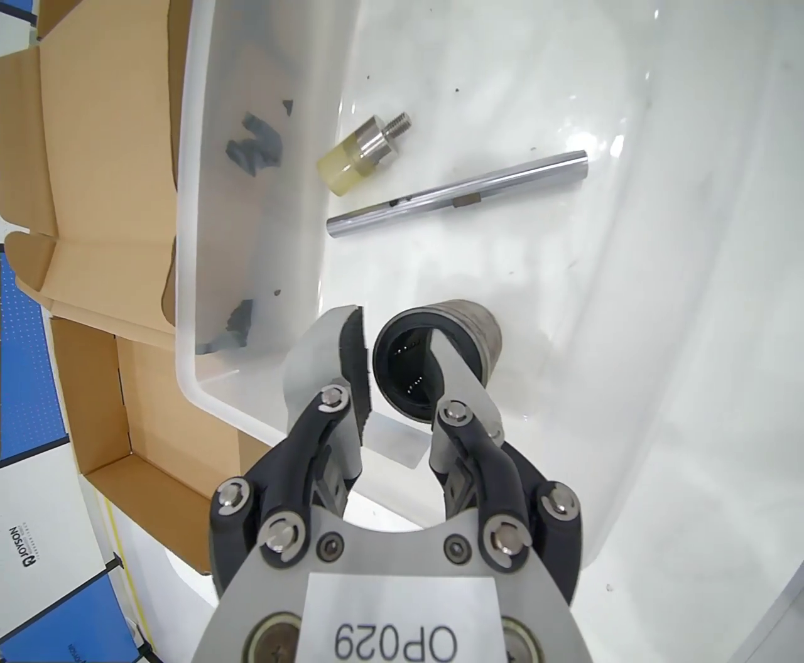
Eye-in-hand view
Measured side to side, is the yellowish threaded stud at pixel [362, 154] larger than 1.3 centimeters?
yes
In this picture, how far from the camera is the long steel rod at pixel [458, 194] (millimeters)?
169 millimeters
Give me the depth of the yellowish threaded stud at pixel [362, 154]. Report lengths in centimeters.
18.4 centimeters
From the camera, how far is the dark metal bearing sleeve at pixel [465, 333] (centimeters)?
12.4 centimeters
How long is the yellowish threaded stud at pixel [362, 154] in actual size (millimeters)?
64 millimeters
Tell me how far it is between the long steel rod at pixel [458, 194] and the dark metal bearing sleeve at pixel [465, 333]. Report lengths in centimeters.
9.2 centimeters
